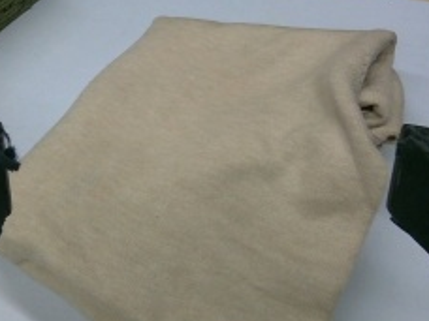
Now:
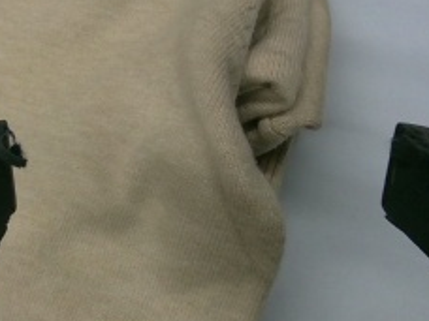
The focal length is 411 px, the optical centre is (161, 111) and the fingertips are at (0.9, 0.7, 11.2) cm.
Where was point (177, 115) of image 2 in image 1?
[316, 116]
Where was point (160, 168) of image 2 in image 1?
[304, 143]
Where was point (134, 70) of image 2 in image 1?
[282, 95]
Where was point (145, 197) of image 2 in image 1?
[292, 159]
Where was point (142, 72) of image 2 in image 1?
[288, 95]
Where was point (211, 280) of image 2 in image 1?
[334, 210]
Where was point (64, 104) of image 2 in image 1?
[236, 108]
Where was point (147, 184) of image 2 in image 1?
[295, 151]
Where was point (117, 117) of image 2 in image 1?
[274, 116]
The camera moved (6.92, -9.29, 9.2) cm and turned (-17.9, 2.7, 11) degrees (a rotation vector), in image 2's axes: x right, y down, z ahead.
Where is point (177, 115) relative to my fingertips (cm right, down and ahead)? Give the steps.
In image 1: (316, 116)
Lens distortion: small
Corrected for the turn = (316, 116) rotated by (17.9, -2.7, -11) degrees = (288, -44)
Parallax in y = -44 − 115 = -159 px
Pixels from centre = -44 − 111 = -155 px
Depth = (focal length × move down − pixels from centre × move ahead) / parallax = (411 × (-9.29) − (-155) × 9.2) / (-159) = (-3818.19 − (-1426)) / (-159) = -2392.19 / (-159) = 15.0 cm
Right of the camera = (x − centre x) × depth / focal length = (177 − 161) × 15.0 / 411 = 0.6 cm
Down from the camera = (y − centre y) × depth / focal length = (115 − 111) × 15.0 / 411 = 0.1 cm
From the fingertips = (right, down, depth) − fingertips = (0.6, 0.1, 15.0) − (0.9, 0.7, 11.2) = (-0.3, -0.6, 3.8) cm
Between the fingers? no
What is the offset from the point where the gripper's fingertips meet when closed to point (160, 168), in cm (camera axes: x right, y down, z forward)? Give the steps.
In image 1: (304, 143)
Lens distortion: small
Corrected for the turn = (304, 143) rotated by (17.9, -2.7, -11) degrees = (278, -13)
Parallax in y = -13 − 168 = -181 px
Pixels from centre = -13 − 111 = -124 px
Depth = (focal length × move down − pixels from centre × move ahead) / parallax = (411 × (-9.29) − (-124) × 9.2) / (-181) = (-3818.19 − (-1140.8)) / (-181) = -2677.39 / (-181) = 14.8 cm
Right of the camera = (x − centre x) × depth / focal length = (160 − 161) × 14.8 / 411 = 0.0 cm
Down from the camera = (y − centre y) × depth / focal length = (168 − 111) × 14.8 / 411 = 2.1 cm
From the fingertips = (right, down, depth) − fingertips = (0.0, 2.1, 14.8) − (0.9, 0.7, 11.2) = (-0.9, 1.4, 3.6) cm
Between the fingers? no
